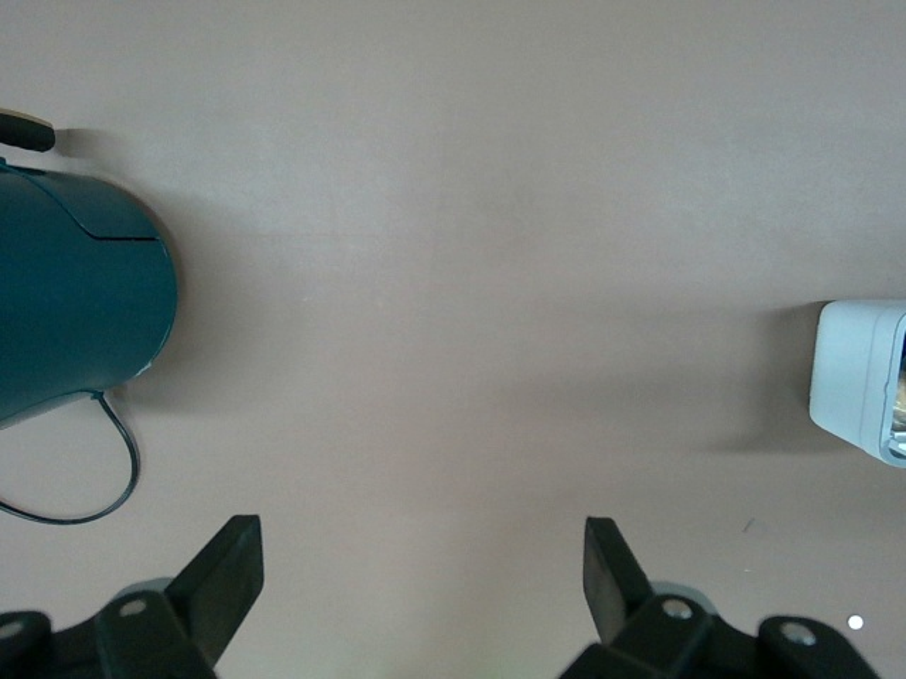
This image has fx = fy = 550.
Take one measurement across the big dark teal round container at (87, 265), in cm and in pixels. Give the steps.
Real size ≈ 21.1 cm
Edge pixels: (88, 178), (88, 393)
Size in pixels = 393 − 178 = 215 px
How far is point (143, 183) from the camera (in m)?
0.58
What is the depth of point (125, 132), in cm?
56.8
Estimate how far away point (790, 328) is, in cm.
59.8
